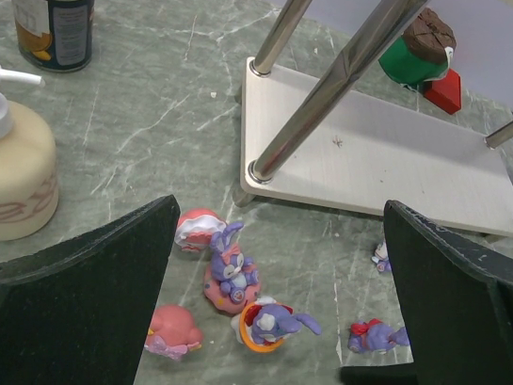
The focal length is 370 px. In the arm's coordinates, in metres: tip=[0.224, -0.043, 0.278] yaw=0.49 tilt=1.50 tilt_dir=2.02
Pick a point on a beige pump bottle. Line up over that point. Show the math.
Beige pump bottle: at (17, 168)
Going straight down, the gripper lands at: (165, 313)
Offset right in the picture ≈ -0.128 m
Offset up in the picture ≈ 0.066 m
Picture right, in the arm's axes = (cos(yaw), sin(yaw)) = (cos(0.49), sin(0.49)) = (0.882, 0.471)
Picture up, in the arm's axes = (-sin(yaw), cos(yaw)) = (-0.471, 0.882)
Move = offset right × picture right + offset up × picture up = -0.128 × (0.882, 0.471) + 0.066 × (-0.471, 0.882) = (-0.144, -0.002) m
Target = tip + move = (0.224, -0.043) + (-0.144, -0.002) = (0.080, -0.045) m
Length of the move = √((-0.144)² + (-0.002)²) = 0.144 m
Lined up before moving (within 0.02 m)? 0.144 ≥ 0.02, so no
